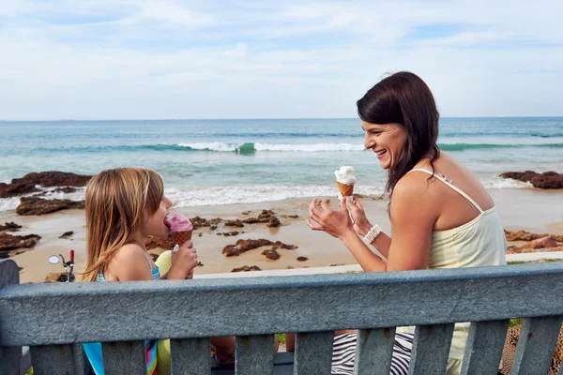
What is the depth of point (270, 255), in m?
7.723
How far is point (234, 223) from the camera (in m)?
10.008
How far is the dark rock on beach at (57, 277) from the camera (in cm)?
632.4
